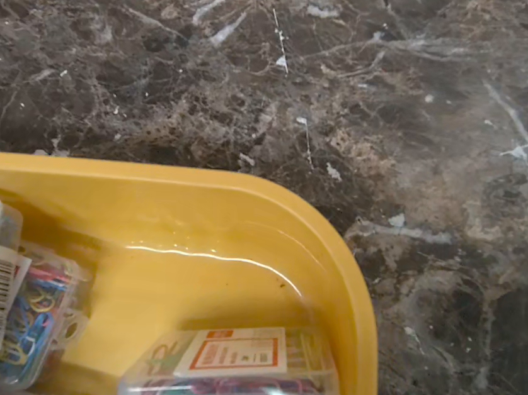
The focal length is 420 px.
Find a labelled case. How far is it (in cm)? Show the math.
Position in the image: (220, 391)
Edge pixels: (118, 394), (338, 390)
Size in pixels = sqrt((338 - 118)^2 + (394 - 390)^2) = 220 px
Actual size ≈ 6.9 cm
Depth = focal length * actual size / size in pixels = 420 * 6.9 / 220 = 13.2 cm
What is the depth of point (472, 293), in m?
0.183
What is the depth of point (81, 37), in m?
0.225
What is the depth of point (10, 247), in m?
0.164
